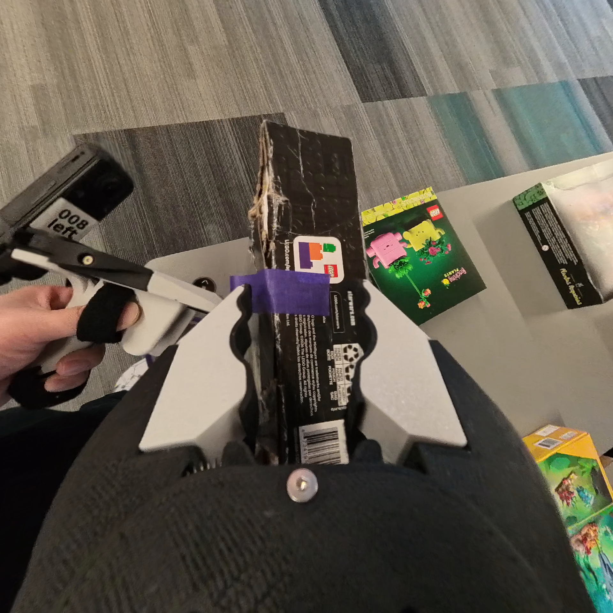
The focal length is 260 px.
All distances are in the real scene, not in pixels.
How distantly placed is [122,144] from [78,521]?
1466mm

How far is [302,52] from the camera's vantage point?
1390 mm

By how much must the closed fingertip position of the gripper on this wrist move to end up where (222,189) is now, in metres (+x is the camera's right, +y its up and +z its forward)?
(-0.372, 0.508, 0.993)

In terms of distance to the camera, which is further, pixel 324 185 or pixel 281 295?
pixel 324 185

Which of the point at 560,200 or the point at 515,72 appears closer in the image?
the point at 560,200

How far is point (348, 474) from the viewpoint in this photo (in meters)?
0.052

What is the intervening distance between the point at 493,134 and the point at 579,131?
767 mm

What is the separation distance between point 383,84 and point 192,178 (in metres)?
1.226

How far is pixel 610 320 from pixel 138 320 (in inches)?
33.97

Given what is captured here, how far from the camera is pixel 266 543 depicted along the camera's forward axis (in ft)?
0.141

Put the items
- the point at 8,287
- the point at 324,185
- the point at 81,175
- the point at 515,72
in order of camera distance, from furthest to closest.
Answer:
the point at 515,72 → the point at 8,287 → the point at 81,175 → the point at 324,185

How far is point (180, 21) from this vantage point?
4.146ft

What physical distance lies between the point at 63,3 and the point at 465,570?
210.5cm

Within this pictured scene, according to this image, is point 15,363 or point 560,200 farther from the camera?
point 560,200

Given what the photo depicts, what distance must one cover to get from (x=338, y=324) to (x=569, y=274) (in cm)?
63.1

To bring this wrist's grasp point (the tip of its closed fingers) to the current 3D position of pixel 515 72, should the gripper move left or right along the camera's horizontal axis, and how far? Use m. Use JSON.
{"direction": "right", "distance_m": 1.413}

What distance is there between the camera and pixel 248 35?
133.5 cm

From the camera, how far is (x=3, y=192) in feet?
3.151

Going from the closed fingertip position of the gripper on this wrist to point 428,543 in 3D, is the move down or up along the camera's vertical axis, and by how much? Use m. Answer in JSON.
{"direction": "down", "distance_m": 0.053}

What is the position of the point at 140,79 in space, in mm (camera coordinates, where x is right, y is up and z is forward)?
(-752, 1027, 1161)

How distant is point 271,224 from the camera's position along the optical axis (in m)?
0.145

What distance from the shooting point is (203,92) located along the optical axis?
1.218 metres

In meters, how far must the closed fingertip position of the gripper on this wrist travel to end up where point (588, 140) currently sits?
2.775

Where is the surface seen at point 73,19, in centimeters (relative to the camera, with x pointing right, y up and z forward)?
(-104.0, 128.1, 114.9)

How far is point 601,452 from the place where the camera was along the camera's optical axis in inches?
19.07

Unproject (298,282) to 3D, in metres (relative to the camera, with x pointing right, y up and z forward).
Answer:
(-0.005, 0.013, 0.143)

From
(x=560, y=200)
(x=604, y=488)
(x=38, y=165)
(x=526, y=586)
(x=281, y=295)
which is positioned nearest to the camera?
(x=526, y=586)
